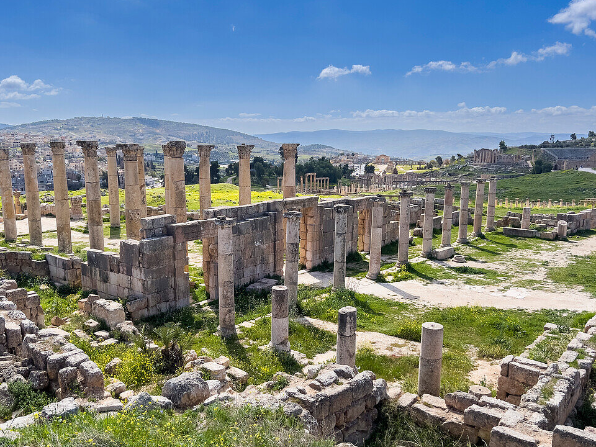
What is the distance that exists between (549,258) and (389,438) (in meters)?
21.7

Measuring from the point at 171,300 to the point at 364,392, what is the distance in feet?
31.3

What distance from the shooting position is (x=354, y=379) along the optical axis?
944cm

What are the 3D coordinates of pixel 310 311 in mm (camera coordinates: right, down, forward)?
(465, 3258, 17018)

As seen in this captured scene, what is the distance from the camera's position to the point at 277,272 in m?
21.6

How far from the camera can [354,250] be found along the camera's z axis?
26.9 meters

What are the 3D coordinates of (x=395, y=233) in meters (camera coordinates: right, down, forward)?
(6.47, 0.70, 31.00)

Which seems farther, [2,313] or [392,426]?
[2,313]

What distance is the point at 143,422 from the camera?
22.4ft

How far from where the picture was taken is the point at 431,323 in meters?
11.3

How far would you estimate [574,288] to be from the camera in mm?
20298

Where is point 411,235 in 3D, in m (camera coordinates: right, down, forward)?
(7.95, 0.86, 32.71)

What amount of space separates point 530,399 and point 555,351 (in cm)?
391

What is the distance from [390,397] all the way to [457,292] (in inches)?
434

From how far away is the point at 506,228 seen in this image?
1359 inches

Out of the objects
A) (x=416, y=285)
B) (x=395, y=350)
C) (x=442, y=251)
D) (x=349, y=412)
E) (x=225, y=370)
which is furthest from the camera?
(x=442, y=251)

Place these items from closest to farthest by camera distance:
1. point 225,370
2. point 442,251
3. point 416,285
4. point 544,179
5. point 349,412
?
point 349,412
point 225,370
point 416,285
point 442,251
point 544,179

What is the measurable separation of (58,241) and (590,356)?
2478cm

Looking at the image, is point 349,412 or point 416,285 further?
point 416,285

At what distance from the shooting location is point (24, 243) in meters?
25.8

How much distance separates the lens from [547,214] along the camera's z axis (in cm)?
4044

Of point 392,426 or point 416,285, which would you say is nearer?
point 392,426

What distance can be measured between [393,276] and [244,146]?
36.5 feet
